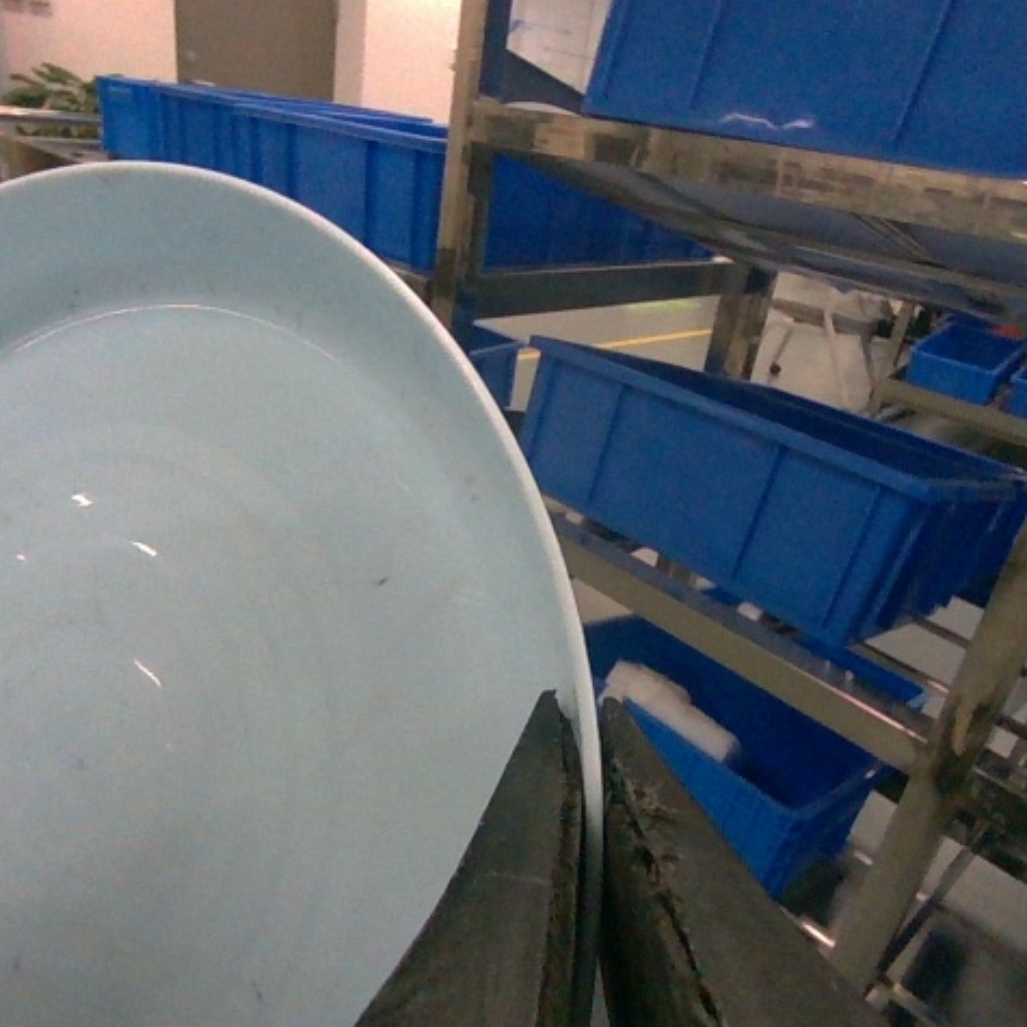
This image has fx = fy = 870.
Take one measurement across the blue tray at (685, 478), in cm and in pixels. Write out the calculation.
True size ≈ 54.2 cm
Edge pixels: (525, 426), (979, 574)
Apparent size = sqrt((979 - 525)^2 + (574 - 426)^2) = 478 px
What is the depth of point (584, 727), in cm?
8.8
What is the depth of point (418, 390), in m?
0.115
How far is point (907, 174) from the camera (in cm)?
61.0
